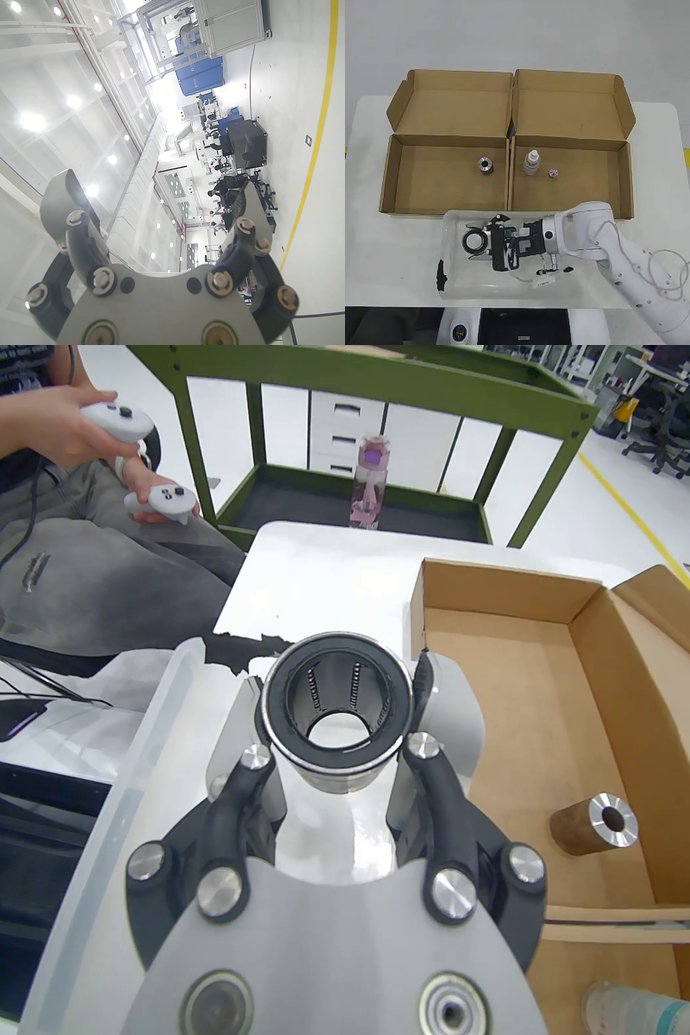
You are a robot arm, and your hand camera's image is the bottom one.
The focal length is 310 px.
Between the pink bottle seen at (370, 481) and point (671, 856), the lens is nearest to point (671, 856).
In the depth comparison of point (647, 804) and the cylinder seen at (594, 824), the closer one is the cylinder seen at (594, 824).
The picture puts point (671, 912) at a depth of 17.3 centimetres.
